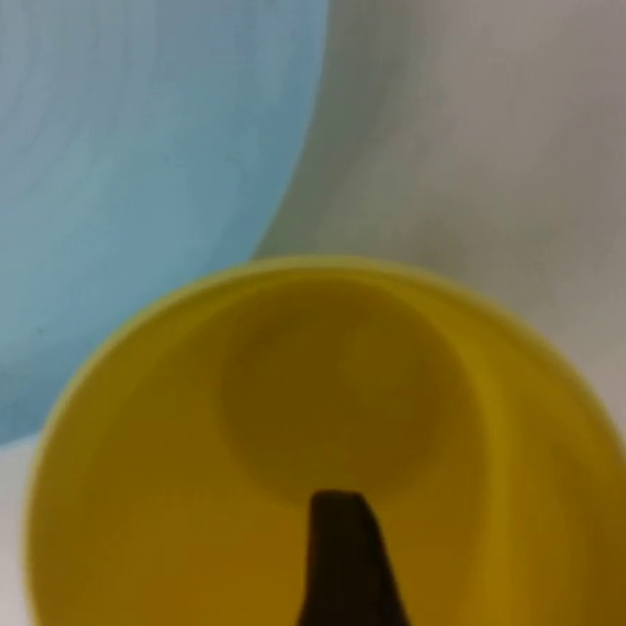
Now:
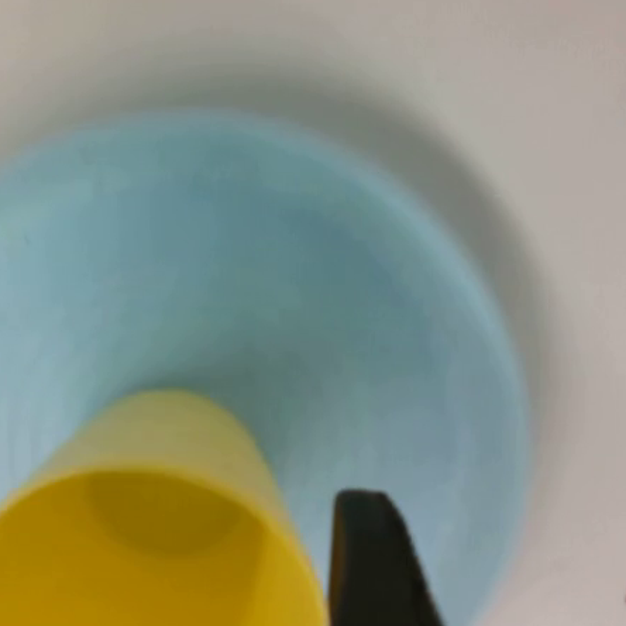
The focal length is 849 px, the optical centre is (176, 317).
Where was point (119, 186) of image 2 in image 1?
out of view
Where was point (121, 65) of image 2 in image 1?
out of view
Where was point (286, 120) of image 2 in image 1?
out of view
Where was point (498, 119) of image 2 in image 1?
out of view
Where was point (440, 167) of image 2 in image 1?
out of view
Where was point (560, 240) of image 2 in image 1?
out of view
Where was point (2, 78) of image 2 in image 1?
out of view
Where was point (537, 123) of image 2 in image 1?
out of view
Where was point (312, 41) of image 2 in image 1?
out of view
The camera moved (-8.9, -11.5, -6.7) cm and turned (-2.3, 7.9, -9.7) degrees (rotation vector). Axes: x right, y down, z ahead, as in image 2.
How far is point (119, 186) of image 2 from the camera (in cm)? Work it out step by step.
In image 1: out of view, so can't triangulate
Depth by eye ≈ 25.6 cm
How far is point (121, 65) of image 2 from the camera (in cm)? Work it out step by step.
In image 1: out of view, so can't triangulate
Depth by eye ≈ 25.3 cm
